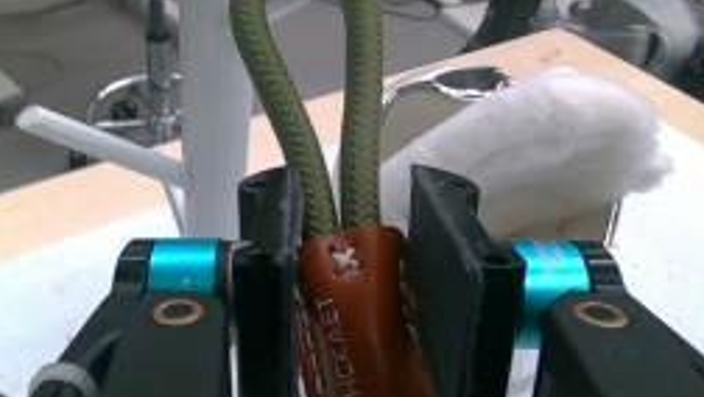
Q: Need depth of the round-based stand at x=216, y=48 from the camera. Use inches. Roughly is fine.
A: 6 in
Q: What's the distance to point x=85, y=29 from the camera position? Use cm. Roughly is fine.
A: 174 cm
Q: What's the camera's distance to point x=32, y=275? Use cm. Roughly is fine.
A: 30 cm
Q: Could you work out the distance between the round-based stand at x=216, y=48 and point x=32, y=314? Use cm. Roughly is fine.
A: 20 cm
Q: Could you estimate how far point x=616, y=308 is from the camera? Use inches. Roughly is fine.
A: 3 in
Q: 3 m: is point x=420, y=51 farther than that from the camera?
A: no
